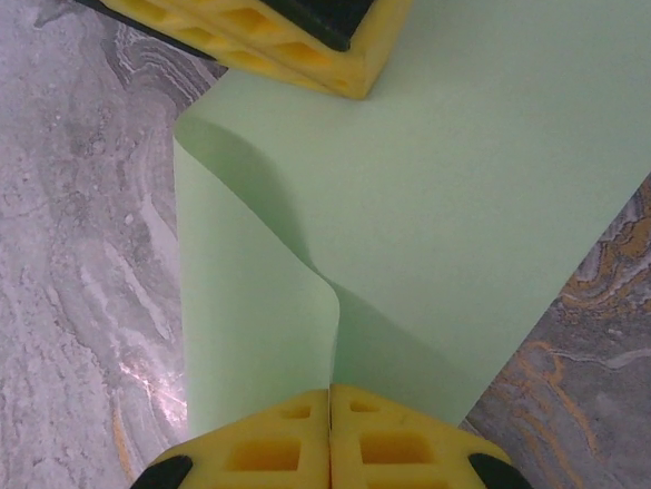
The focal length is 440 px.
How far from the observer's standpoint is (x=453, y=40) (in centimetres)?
10.6

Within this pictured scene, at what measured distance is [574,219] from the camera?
0.10 meters

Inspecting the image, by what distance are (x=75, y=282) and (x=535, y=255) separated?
0.388ft

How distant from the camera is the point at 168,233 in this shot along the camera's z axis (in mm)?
116

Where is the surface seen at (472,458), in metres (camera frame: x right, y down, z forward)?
(0.021, 0.030, 0.061)

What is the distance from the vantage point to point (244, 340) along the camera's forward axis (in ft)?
0.35

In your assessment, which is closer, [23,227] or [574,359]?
[574,359]

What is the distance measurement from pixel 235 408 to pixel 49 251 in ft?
0.23

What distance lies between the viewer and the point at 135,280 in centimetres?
11.6

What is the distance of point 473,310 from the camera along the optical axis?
9.7 centimetres

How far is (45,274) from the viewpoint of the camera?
0.398ft

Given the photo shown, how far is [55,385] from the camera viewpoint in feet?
0.38

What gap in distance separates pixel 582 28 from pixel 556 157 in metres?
0.03

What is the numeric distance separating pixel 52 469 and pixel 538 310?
127 mm

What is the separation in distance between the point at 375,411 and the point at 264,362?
36 millimetres

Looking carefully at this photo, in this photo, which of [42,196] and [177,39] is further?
[42,196]

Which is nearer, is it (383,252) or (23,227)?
(383,252)

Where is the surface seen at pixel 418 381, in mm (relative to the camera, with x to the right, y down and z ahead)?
(21, 31, 98)

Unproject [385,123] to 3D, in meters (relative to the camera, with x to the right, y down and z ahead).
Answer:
(0.015, -0.030, 0.106)

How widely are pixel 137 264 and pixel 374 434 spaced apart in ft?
0.26

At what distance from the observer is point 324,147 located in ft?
0.36
